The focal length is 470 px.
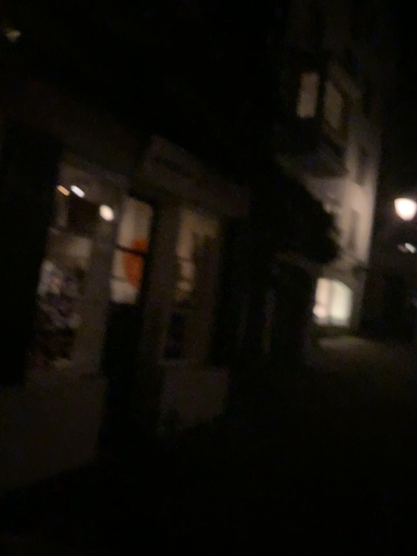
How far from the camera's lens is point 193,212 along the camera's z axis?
4.78 meters

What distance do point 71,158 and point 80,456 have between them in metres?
2.34

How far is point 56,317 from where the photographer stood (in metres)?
3.79

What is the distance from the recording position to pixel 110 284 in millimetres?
4281

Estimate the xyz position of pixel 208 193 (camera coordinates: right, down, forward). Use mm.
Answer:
(8, -799, 4781)

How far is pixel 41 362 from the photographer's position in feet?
11.4

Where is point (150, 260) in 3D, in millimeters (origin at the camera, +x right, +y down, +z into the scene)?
(-581, -114, 4723)

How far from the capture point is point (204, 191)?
472 cm

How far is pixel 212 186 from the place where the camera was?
476 centimetres

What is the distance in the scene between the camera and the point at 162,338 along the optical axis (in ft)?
15.6

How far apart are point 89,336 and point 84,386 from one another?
1.39 ft

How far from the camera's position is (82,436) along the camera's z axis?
149 inches

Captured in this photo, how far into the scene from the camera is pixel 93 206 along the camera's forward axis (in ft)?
12.6

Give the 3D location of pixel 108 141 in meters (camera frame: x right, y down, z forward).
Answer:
(-0.79, -1.04, 3.73)
